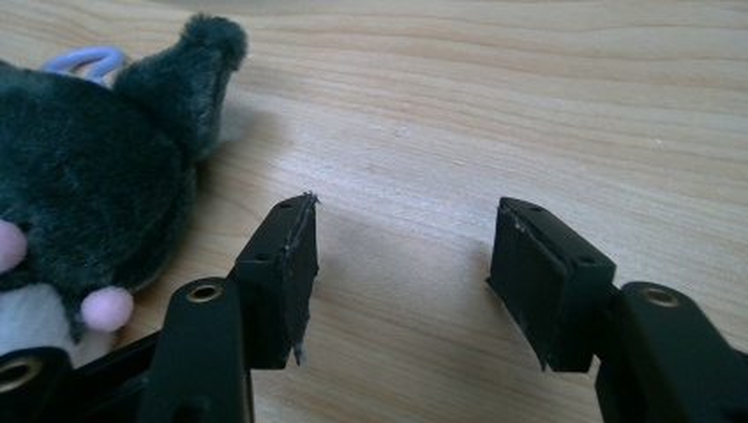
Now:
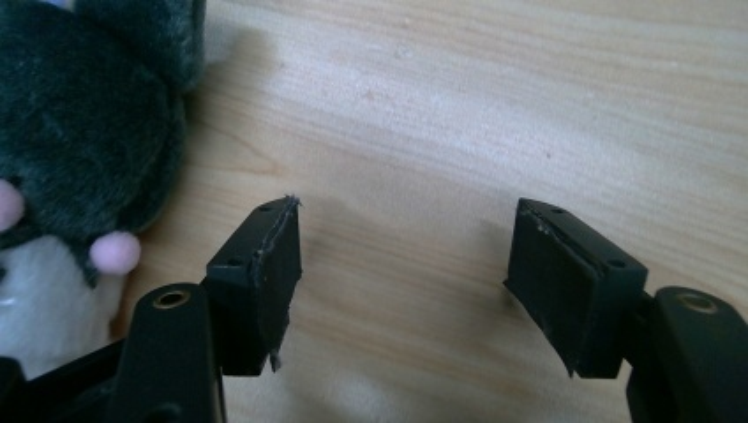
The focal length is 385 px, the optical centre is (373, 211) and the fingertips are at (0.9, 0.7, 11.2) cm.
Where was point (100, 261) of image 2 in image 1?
[90, 314]
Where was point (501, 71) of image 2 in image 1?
[495, 147]
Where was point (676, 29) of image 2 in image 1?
[655, 112]
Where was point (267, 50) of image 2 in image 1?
[278, 130]
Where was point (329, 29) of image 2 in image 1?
[335, 112]
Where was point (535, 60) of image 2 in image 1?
[526, 138]
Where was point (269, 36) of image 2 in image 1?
[280, 118]
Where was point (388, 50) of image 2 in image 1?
[389, 130]
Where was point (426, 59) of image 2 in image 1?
[424, 137]
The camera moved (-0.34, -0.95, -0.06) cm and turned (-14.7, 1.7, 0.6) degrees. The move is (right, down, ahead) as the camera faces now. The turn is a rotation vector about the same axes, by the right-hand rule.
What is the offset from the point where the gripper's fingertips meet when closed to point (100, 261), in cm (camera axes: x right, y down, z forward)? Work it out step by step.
Same point in image 1: (90, 314)
Lens distortion: small
With the camera's turn undone = (90, 314) rotated by (14.7, -1.7, -0.6) degrees = (83, 217)
Shift in y = 217 - 261 = -44 px
Pixels from centre = 217 - 211 = 6 px
Depth = (focal length · move down - pixels from centre · move ahead) / shift = (385 · (-0.95) - 6 · (-0.06)) / (-44) = (-365.75 - (-0.36)) / (-44) = -365.39 / (-44) = 8.3 cm
Right of the camera = (x - centre x) · depth / focal length = (100 - 373) · 8.3 / 385 = -5.9 cm
Down from the camera = (y - centre y) · depth / focal length = (261 - 211) · 8.3 / 385 = 1.1 cm
Offset = (right, down, depth) - fingertips = (-5.9, 1.1, 8.3) - (0.9, 0.7, 11.2) = (-6.8, 0.4, -2.9) cm
Would the fingertips close on that exact spot? no
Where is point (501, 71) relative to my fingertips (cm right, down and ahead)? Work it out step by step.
Same point in image 1: (495, 147)
Lens distortion: small
With the camera's turn undone = (495, 147) rotated by (14.7, -1.7, -0.6) degrees = (491, 38)
Shift in y = 38 - 71 = -33 px
Pixels from centre = 38 - 211 = -173 px
Depth = (focal length · move down - pixels from centre · move ahead) / shift = (385 · (-0.95) - (-173) · (-0.06)) / (-33) = (-365.75 - 10.38) / (-33) = -376.13 / (-33) = 11.4 cm
Right of the camera = (x - centre x) · depth / focal length = (501 - 373) · 11.4 / 385 = 3.8 cm
Down from the camera = (y - centre y) · depth / focal length = (71 - 211) · 11.4 / 385 = -4.1 cm
Offset = (right, down, depth) - fingertips = (3.8, -4.1, 11.4) - (0.9, 0.7, 11.2) = (2.9, -4.8, 0.2) cm
Would the fingertips close on that exact spot? no
